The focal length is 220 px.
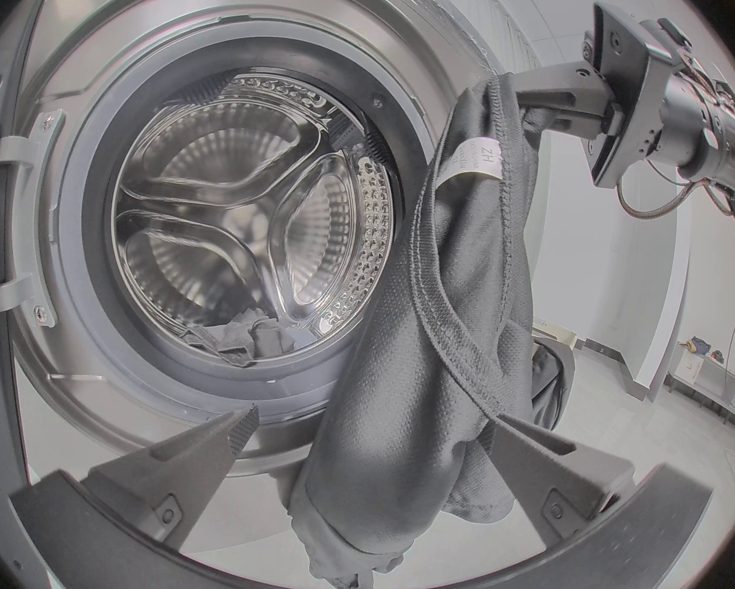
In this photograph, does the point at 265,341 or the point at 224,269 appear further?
the point at 224,269

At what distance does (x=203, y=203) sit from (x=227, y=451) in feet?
1.264

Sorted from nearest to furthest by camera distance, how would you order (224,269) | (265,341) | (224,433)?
(224,433), (265,341), (224,269)

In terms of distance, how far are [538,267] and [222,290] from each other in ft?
8.227

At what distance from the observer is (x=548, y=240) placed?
1775 mm

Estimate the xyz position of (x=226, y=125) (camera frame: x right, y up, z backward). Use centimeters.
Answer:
(-25.8, 31.5, -29.6)

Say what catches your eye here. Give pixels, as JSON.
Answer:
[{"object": "garment", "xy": [426, 352]}]

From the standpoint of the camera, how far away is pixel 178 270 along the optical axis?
0.313 m

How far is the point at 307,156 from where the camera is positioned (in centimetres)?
39.1

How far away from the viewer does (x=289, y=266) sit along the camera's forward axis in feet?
1.420

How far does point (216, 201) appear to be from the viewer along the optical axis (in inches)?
12.15

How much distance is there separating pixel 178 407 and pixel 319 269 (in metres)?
0.413

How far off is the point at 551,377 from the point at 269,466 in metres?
0.478

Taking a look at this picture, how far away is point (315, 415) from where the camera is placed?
202 mm

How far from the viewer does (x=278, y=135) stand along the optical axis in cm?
35.3

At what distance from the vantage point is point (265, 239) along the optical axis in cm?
37.6

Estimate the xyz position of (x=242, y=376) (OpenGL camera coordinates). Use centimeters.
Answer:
(-12.5, -8.2, -19.2)

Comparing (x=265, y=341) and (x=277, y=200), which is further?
(x=277, y=200)
